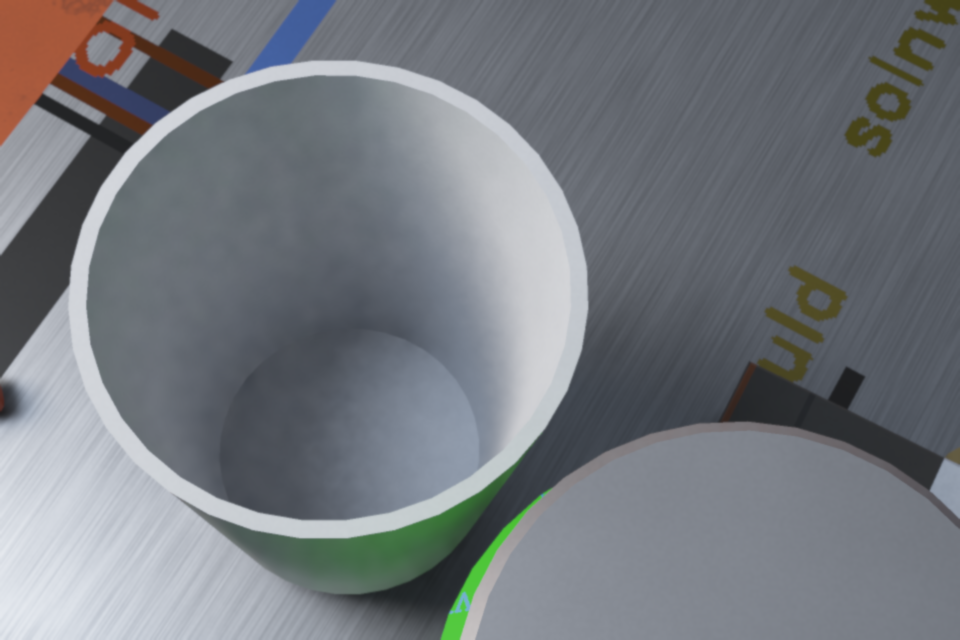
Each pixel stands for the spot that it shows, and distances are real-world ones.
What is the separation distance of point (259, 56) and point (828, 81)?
13.9cm

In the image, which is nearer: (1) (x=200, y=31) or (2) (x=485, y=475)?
(2) (x=485, y=475)

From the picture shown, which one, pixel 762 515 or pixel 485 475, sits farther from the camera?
pixel 485 475

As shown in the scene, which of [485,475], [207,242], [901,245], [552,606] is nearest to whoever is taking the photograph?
[552,606]

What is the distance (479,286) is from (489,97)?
0.275 ft

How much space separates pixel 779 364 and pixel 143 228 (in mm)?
156

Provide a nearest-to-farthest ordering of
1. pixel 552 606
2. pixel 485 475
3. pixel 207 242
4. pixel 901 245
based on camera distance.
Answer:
pixel 552 606 → pixel 485 475 → pixel 207 242 → pixel 901 245

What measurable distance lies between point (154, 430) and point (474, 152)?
0.261 ft

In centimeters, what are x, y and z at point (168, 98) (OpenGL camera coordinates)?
(-7.5, 5.3, -44.3)

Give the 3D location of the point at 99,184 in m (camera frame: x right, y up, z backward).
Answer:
(-0.090, 0.032, -0.434)

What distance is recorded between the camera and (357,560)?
1.109 feet

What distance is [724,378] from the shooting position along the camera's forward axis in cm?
42.0

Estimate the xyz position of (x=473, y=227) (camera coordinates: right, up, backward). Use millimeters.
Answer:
(-1, 18, -363)

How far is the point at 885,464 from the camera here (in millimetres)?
260

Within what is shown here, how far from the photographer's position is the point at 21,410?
0.41m

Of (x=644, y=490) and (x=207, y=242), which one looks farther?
(x=207, y=242)

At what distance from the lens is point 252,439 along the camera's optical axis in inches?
16.02

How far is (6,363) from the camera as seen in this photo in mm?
416

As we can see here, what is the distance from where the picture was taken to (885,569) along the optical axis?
25.3 cm

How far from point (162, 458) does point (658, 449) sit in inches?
4.20

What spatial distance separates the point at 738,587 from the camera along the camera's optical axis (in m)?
0.25

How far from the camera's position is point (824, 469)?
259 mm

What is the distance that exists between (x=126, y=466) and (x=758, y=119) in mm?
171
